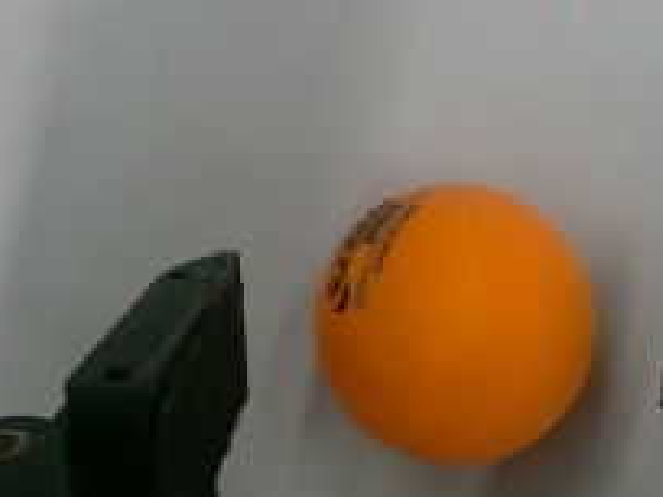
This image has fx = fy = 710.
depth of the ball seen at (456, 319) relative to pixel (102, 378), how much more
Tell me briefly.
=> by 2.1 centimeters
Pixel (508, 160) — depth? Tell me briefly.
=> Looks like 12.4 centimeters.
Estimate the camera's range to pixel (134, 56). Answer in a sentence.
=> It's roughly 14.1 centimeters from the lens.
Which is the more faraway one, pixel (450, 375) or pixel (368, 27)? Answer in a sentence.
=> Pixel (368, 27) is further.
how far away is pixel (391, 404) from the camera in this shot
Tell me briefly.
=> 9.2 centimeters from the camera.
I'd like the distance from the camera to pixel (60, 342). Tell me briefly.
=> Around 14.5 centimeters.
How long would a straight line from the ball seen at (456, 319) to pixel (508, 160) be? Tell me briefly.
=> Best guess: 4.6 centimeters.
